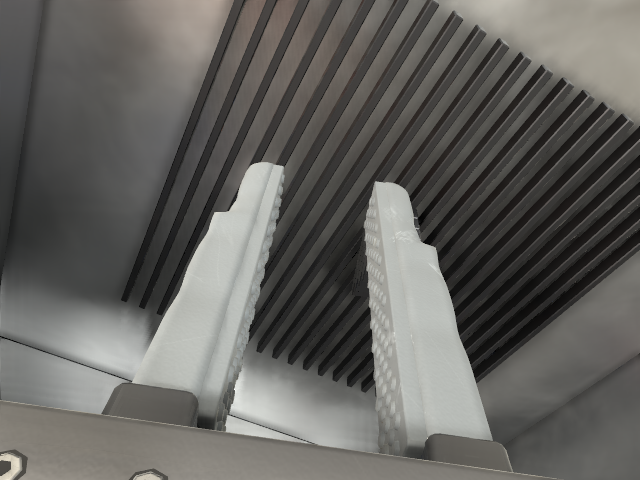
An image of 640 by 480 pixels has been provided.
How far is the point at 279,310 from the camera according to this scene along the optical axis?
33.2 cm

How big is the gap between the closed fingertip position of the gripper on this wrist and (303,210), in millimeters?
105

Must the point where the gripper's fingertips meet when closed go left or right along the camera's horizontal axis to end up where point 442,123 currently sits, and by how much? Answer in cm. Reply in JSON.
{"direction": "right", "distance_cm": 5.5}

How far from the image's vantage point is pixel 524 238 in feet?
0.93

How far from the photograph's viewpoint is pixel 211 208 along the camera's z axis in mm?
275

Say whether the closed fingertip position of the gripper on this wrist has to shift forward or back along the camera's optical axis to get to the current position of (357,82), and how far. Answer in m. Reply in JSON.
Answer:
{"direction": "forward", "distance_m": 0.059}

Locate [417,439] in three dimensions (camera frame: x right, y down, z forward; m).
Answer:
(0.015, 0.031, 0.079)

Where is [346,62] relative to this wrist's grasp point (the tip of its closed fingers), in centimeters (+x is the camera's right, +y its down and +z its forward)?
(1.0, -6.6, 6.2)

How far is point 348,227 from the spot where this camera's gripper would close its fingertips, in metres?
0.11

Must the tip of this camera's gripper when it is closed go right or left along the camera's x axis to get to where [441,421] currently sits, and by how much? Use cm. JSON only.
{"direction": "right", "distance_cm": 1.8}

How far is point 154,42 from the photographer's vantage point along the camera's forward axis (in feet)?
0.75

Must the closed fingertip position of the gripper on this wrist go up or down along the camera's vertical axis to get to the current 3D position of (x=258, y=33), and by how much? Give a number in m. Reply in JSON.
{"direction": "up", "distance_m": 0.074}

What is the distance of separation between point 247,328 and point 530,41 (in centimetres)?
18.7

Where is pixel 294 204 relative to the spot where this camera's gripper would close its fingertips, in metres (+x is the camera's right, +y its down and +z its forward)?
(-0.016, -0.005, 0.112)

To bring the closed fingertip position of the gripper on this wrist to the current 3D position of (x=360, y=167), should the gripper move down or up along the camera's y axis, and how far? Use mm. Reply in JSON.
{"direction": "up", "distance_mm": 22}

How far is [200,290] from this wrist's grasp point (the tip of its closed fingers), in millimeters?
76

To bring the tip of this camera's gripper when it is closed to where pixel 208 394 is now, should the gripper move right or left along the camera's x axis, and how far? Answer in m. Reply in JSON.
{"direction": "left", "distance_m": 0.019}

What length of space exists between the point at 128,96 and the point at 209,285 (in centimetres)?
17.9

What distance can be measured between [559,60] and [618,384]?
0.23 m

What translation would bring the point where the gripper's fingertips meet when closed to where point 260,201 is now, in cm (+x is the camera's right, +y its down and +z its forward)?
(-1.8, 0.4, -3.0)
